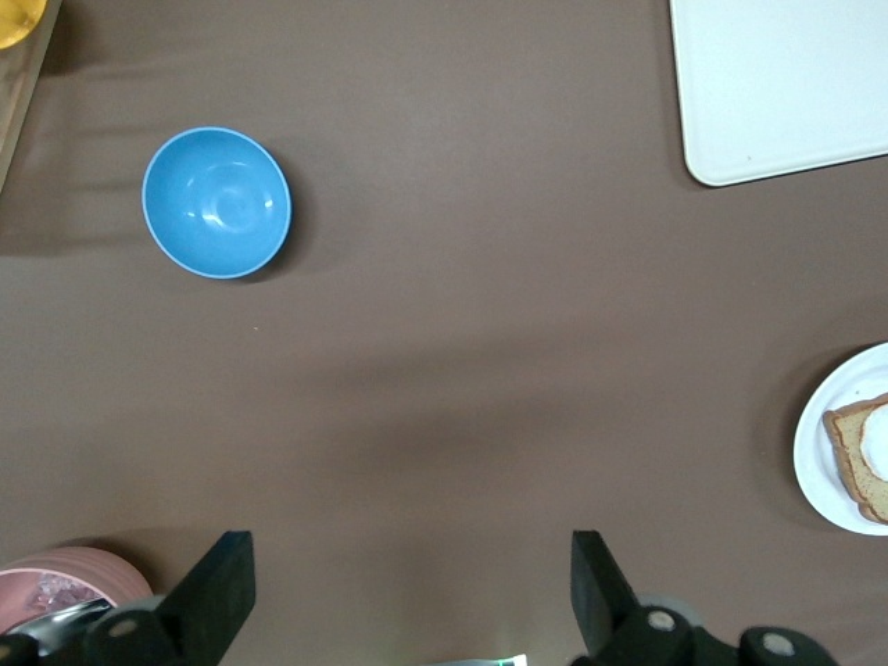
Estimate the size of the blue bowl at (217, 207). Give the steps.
Actual size ≈ 13.7 cm
Edge pixels: (216, 128), (216, 278)
Apparent size = 278 − 128 = 150 px
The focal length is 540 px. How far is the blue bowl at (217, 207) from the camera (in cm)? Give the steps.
Distance from the camera = focal length × actual size / apparent size = 540 × 13.7 / 150 = 49.3 cm
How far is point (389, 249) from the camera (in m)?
0.55
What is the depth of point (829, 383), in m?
0.56
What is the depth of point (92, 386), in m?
0.57
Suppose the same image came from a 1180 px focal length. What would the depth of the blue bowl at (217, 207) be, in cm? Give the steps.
Distance from the camera = focal length × actual size / apparent size = 1180 × 13.7 / 150 = 107.8 cm
